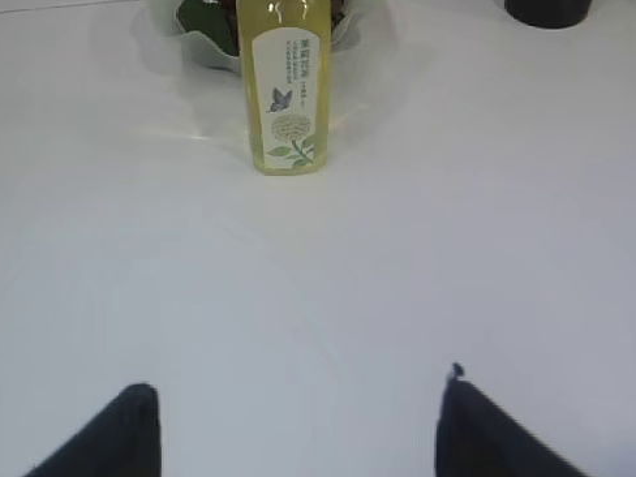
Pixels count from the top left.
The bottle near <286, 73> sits 34.5 cm from the gripper's fingertips.
